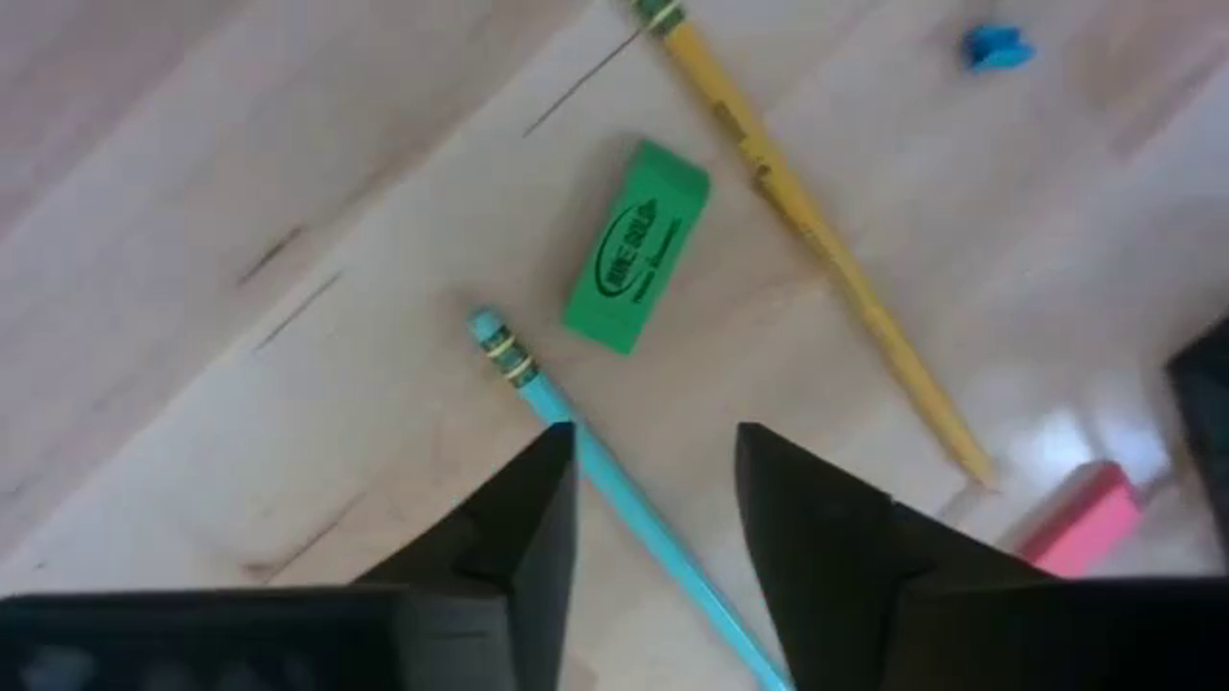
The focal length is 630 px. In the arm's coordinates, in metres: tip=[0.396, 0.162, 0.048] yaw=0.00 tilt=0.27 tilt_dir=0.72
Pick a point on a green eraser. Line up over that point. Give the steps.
Green eraser: pixel (634, 273)
Where the gripper would land: (608, 376)
Offset right in the image ≈ 0.005 m
Offset up in the image ≈ 0.026 m
Image right, in the arm's axes = (cos(yaw), sin(yaw)) = (cos(0.00), sin(0.00)) = (1.000, 0.000)
Image up, in the arm's axes = (-sin(yaw), cos(yaw)) = (0.000, 1.000)
Move = offset right · image right + offset up · image up = 0.005 · (1.000, 0.000) + 0.026 · (0.000, 1.000) = (0.005, 0.026) m
Goal = tip + move = (0.396, 0.162) + (0.005, 0.026) = (0.401, 0.188) m
Length of the move = √(0.005² + 0.026²) = 0.026 m
Lined up before moving (within 0.02 m)? 0.026 ≥ 0.02, so no
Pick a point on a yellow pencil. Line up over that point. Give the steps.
Yellow pencil: pixel (817, 231)
Where the gripper would land: (608, 376)
Offset right in the image ≈ 0.055 m
Offset up in the image ≈ 0.037 m
Image right, in the arm's axes = (cos(yaw), sin(yaw)) = (cos(0.00), sin(0.00)) = (1.000, 0.000)
Image up, in the arm's axes = (-sin(yaw), cos(yaw)) = (0.000, 1.000)
Move = offset right · image right + offset up · image up = 0.055 · (1.000, 0.000) + 0.037 · (0.000, 1.000) = (0.055, 0.037) m
Goal = tip + move = (0.396, 0.162) + (0.055, 0.037) = (0.451, 0.199) m
Length of the move = √(0.055² + 0.037²) = 0.066 m
Lined up before moving (within 0.02 m)? 0.066 ≥ 0.02, so no
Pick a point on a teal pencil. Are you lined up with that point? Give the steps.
Teal pencil: pixel (615, 488)
Where the gripper would land: (608, 376)
Offset right in the image ≈ 0.001 m
Offset up in the image ≈ -0.030 m
Image right, in the arm's axes = (cos(yaw), sin(yaw)) = (cos(0.00), sin(0.00)) = (1.000, 0.000)
Image up, in the arm's axes = (-sin(yaw), cos(yaw)) = (0.000, 1.000)
Move = offset right · image right + offset up · image up = 0.001 · (1.000, 0.000) + (-0.030) · (0.000, 1.000) = (0.001, -0.030) m
Goal = tip + move = (0.396, 0.162) + (0.001, -0.030) = (0.397, 0.132) m
Length of the move = √(0.001² + (-0.030)²) = 0.030 m
Lined up (within 0.02 m)? 0.030 ≥ 0.02, so no
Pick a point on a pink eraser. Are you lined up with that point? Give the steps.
Pink eraser: pixel (1076, 519)
Where the gripper would land: (608, 376)
Offset right in the image ≈ 0.158 m
Offset up in the image ≈ -0.056 m
Image right, in the arm's axes = (cos(yaw), sin(yaw)) = (cos(0.00), sin(0.00)) = (1.000, 0.000)
Image up, in the arm's axes = (-sin(yaw), cos(yaw)) = (0.000, 1.000)
Move = offset right · image right + offset up · image up = 0.158 · (1.000, 0.000) + (-0.056) · (0.000, 1.000) = (0.158, -0.056) m
Goal = tip + move = (0.396, 0.162) + (0.158, -0.056) = (0.554, 0.106) m
Length of the move = √(0.158² + (-0.056)²) = 0.168 m
Lined up (within 0.02 m)? 0.168 ≥ 0.02, so no
